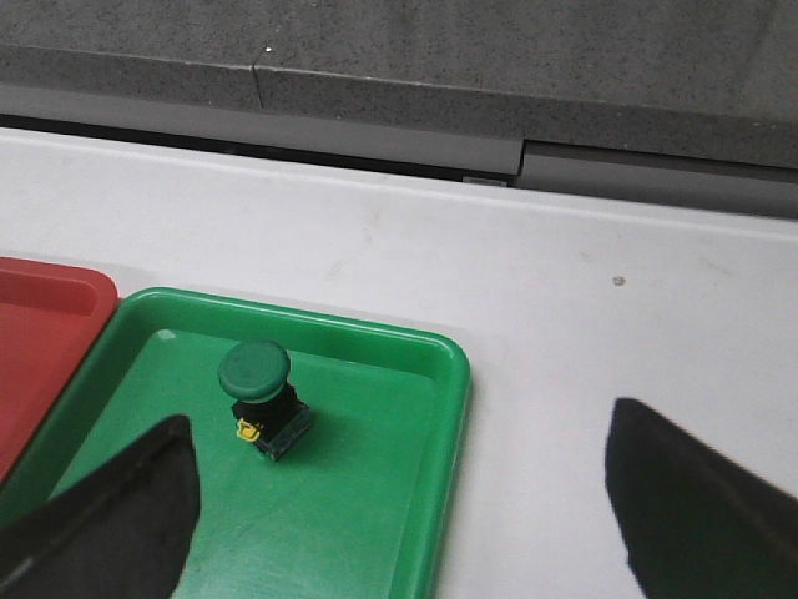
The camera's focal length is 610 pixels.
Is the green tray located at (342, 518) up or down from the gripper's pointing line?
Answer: down
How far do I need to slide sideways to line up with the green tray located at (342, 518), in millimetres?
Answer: 35 millimetres to the left
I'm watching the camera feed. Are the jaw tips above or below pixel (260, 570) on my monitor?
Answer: above
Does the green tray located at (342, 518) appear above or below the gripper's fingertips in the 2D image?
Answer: below
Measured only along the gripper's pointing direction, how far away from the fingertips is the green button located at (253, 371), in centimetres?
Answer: about 19.8 centimetres
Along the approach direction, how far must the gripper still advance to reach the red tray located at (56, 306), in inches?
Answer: about 12.9 inches
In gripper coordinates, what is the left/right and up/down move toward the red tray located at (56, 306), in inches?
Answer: 10.1 inches to the left; 4.2 inches down
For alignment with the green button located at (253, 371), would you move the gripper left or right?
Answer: left
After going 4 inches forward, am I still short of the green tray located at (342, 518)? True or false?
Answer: true
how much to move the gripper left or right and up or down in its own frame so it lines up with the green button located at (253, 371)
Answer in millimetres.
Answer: 81 millimetres to the left; 90 millimetres down
